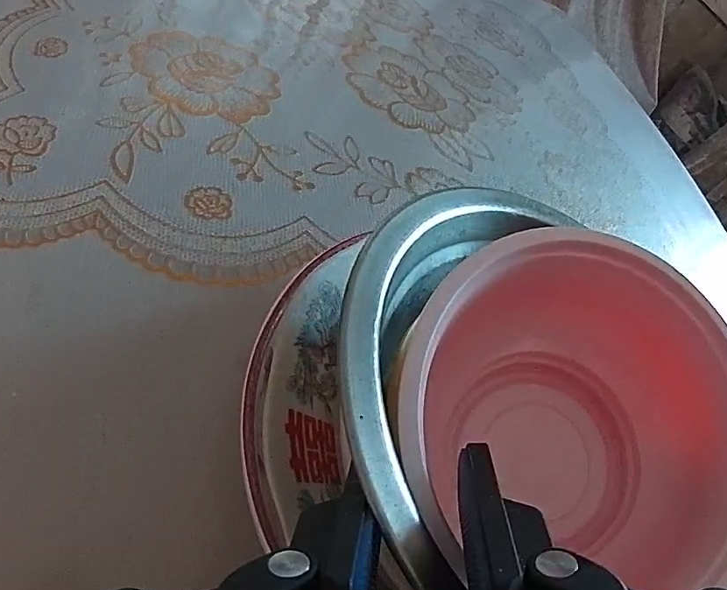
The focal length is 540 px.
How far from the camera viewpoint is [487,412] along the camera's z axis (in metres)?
0.158

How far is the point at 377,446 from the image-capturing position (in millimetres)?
102

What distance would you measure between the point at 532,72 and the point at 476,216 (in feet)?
1.513

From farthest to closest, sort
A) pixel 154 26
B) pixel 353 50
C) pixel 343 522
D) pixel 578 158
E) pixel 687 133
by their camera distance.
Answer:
pixel 687 133 → pixel 578 158 → pixel 353 50 → pixel 154 26 → pixel 343 522

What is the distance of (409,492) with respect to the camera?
99mm

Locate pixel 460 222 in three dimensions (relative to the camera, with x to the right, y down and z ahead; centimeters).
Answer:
(2.9, -2.2, 15.8)

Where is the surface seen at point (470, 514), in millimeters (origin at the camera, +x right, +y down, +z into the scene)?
(19, 40, 90)

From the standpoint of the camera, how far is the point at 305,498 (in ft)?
0.433

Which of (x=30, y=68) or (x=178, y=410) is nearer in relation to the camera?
(x=178, y=410)

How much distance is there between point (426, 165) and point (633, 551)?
245mm

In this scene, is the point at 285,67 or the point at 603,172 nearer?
the point at 285,67

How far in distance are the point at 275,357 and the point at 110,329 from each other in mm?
68

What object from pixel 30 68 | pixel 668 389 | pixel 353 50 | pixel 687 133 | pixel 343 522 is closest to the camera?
pixel 343 522

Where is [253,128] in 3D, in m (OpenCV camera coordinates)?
(-0.058, -0.087, 0.269)

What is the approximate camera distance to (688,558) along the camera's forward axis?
12.4 centimetres

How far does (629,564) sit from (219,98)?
11.11 inches

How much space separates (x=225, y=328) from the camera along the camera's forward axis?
0.196 m

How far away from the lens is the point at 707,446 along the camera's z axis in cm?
14.0

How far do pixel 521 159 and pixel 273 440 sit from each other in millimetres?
322

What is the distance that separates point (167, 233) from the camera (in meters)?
0.208

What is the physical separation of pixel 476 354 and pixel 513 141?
0.294 meters

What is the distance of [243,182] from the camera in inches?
9.58

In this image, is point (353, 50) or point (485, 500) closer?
point (485, 500)
